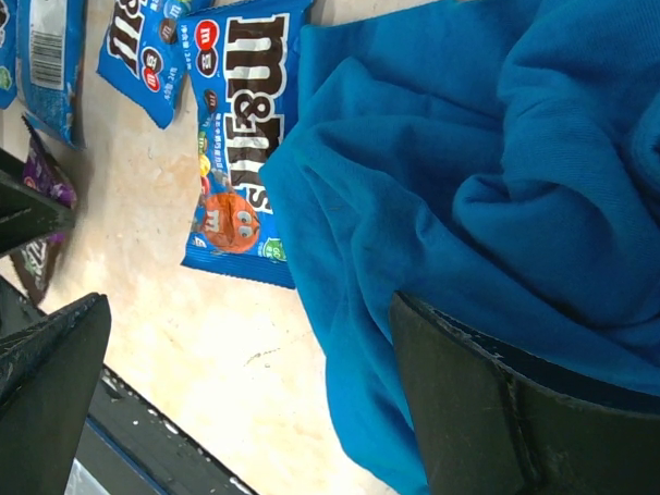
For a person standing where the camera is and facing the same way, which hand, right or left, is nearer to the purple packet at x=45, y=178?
left

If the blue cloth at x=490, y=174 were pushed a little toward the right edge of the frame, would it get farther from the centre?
yes

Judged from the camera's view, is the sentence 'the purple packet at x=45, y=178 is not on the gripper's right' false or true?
true

